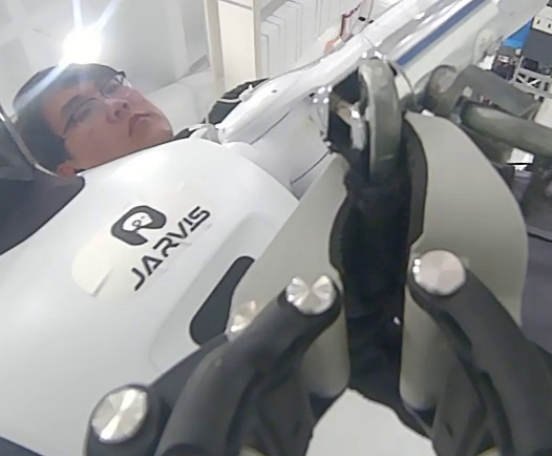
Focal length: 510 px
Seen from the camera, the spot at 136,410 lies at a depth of 79 millimetres.
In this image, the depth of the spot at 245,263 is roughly 380 millimetres.
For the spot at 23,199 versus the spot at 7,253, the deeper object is the spot at 23,199.
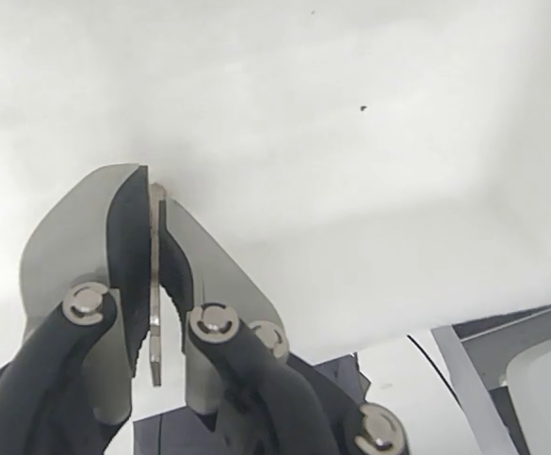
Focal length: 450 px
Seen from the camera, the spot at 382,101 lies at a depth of 127 millimetres.
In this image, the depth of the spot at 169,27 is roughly 96 millimetres.
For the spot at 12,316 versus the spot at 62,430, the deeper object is the spot at 12,316.
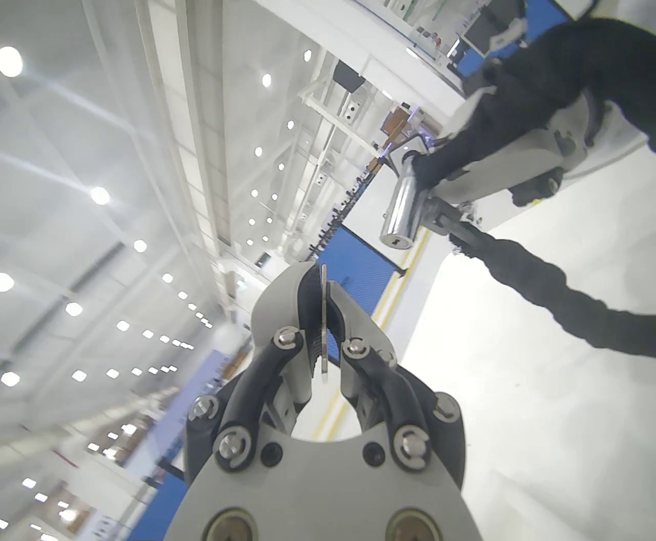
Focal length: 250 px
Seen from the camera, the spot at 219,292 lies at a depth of 7594 millimetres.
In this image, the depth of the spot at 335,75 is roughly 4141 millimetres.
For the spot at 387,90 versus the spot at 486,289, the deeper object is the spot at 387,90.
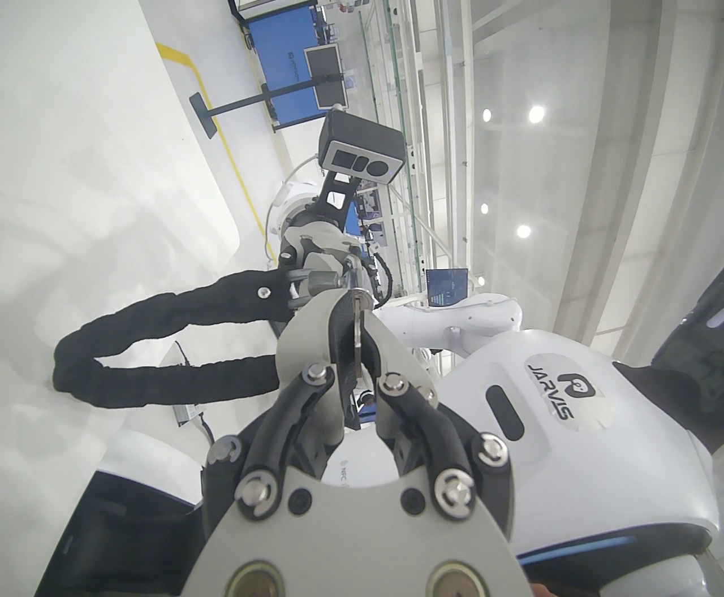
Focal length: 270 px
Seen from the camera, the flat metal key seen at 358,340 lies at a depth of 114 millimetres.
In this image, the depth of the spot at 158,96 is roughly 424 millimetres.
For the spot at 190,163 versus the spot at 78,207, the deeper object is the spot at 190,163.
